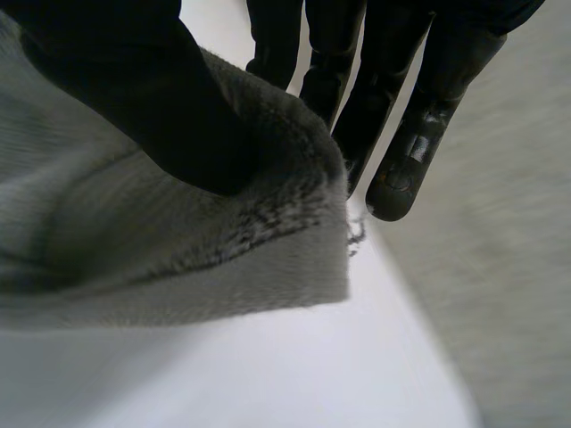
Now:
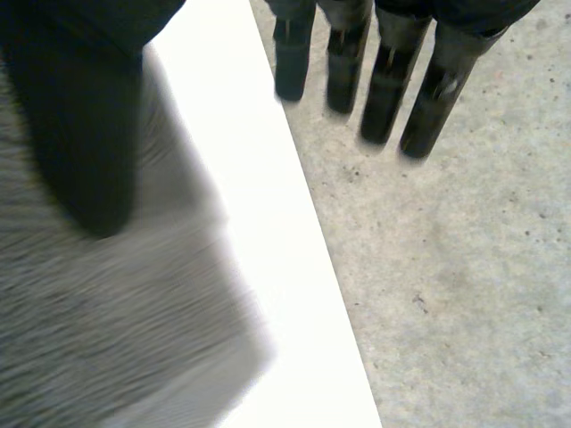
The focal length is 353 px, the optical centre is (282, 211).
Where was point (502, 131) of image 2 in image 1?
[508, 116]
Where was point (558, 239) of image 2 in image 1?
out of view
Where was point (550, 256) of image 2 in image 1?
out of view
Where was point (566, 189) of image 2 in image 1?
out of view
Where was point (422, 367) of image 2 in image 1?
[484, 326]
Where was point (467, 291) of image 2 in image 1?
[508, 257]
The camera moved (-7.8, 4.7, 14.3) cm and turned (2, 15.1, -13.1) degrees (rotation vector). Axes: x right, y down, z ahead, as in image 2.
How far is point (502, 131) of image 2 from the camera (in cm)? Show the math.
Same point in image 1: (508, 116)
Lens distortion: small
With the camera's turn undone = (508, 116) rotated by (-2, -15.1, 13.1) degrees = (405, 177)
Parallax in x = 405 − 502 = -97 px
Pixels from centre = 405 − 282 = 123 px
Depth = (focal length × move right − pixels from centre × move ahead) ÷ parallax = (353 × (-7.8) − 123 × 14.3) ÷ (-97) = (-2753.4 − 1758.9) ÷ (-97) = -4512.3 ÷ (-97) = 46.5 cm
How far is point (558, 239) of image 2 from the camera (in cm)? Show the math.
Same point in image 1: out of view, so can't triangulate
Estimated depth ≈ 44.3 cm
